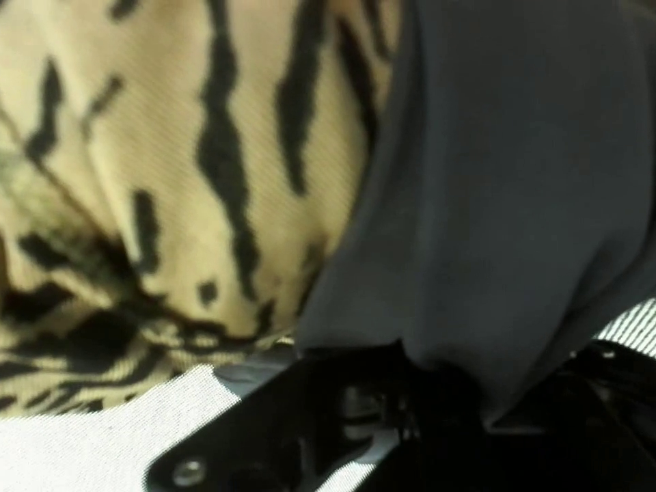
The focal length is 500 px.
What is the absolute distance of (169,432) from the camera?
0.441 m

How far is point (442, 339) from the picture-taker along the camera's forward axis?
8.6cm

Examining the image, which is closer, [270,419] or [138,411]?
[270,419]

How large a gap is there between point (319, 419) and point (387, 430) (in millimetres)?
25

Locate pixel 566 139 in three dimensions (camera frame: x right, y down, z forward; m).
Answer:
(0.036, -0.016, 0.073)

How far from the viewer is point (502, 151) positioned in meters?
0.072

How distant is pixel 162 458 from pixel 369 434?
0.053 meters

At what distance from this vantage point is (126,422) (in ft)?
1.430

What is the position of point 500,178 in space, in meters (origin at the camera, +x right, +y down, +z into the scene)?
(0.025, -0.010, 0.073)

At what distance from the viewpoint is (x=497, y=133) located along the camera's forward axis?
0.235ft

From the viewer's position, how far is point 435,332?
0.085m

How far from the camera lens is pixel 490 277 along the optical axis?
0.260 ft

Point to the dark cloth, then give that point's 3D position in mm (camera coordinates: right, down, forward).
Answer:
(527,171), at (29, -11, 73)

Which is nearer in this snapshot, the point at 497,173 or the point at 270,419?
the point at 497,173

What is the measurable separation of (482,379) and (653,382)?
0.045 meters

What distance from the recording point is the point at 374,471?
87mm

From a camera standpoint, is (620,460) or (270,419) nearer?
(620,460)

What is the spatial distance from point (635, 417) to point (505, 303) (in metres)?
0.052
